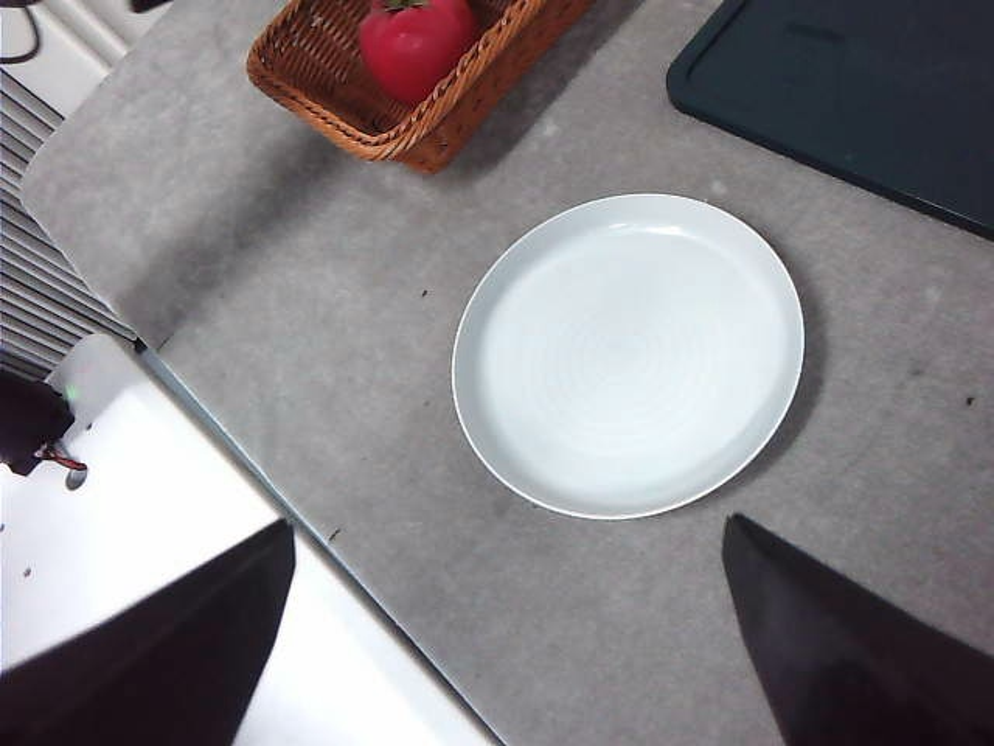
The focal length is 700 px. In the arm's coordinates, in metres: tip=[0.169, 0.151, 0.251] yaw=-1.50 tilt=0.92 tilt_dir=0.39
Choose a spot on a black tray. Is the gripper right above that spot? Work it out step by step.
Black tray: pixel (872, 92)
Going straight down, the gripper lands at: (708, 665)
Gap right in the image ≈ 0.127 m
Gap up in the image ≈ 0.286 m
Image right, in the arm's axes = (cos(yaw), sin(yaw)) = (cos(-1.50), sin(-1.50)) = (0.071, -0.997)
Image up, in the arm's axes = (-sin(yaw), cos(yaw)) = (0.997, 0.071)
Move = gap right × image right + gap up × image up = 0.127 × (0.071, -0.997) + 0.286 × (0.997, 0.071) = (0.294, -0.106) m
Goal = tip + move = (0.169, 0.151) + (0.294, -0.106) = (0.463, 0.045) m
Distance to move = √(0.294² + (-0.106)²) = 0.313 m
Lined up (within 0.02 m)? 0.313 ≥ 0.02, so no
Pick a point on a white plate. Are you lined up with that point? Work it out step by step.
White plate: pixel (629, 353)
Going straight down, the gripper lands at: (708, 665)
Gap right in the image ≈ -0.020 m
Gap up in the image ≈ 0.156 m
Image right, in the arm's axes = (cos(yaw), sin(yaw)) = (cos(-1.50), sin(-1.50)) = (0.071, -0.997)
Image up, in the arm's axes = (-sin(yaw), cos(yaw)) = (0.997, 0.071)
Move = gap right × image right + gap up × image up = -0.020 × (0.071, -0.997) + 0.156 × (0.997, 0.071) = (0.154, 0.031) m
Goal = tip + move = (0.169, 0.151) + (0.154, 0.031) = (0.323, 0.182) m
Distance to move = √(0.154² + 0.031²) = 0.157 m
Lined up (within 0.02 m)? 0.157 ≥ 0.02, so no
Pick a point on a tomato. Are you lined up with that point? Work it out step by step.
Tomato: pixel (412, 39)
Going straight down, the gripper lands at: (708, 665)
Gap right in the image ≈ -0.130 m
Gap up in the image ≈ 0.374 m
Image right, in the arm's axes = (cos(yaw), sin(yaw)) = (cos(-1.50), sin(-1.50)) = (0.071, -0.997)
Image up, in the arm's axes = (-sin(yaw), cos(yaw)) = (0.997, 0.071)
Move = gap right × image right + gap up × image up = -0.130 × (0.071, -0.997) + 0.374 × (0.997, 0.071) = (0.364, 0.156) m
Goal = tip + move = (0.169, 0.151) + (0.364, 0.156) = (0.533, 0.307) m
Distance to move = √(0.364² + 0.156²) = 0.396 m
Lined up (within 0.02 m)? 0.396 ≥ 0.02, so no
